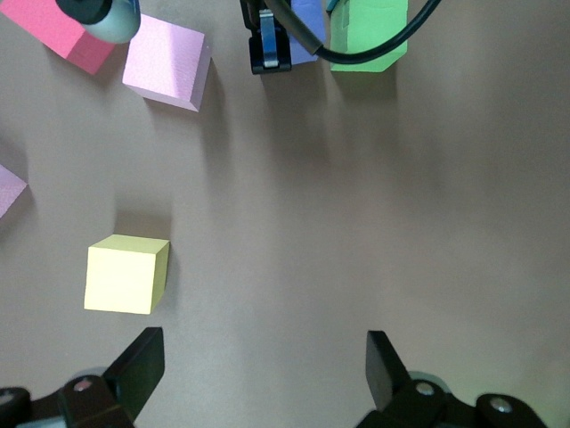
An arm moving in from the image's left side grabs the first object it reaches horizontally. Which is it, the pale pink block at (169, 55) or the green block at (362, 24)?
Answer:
the pale pink block
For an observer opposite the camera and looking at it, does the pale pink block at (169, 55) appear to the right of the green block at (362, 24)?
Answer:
yes
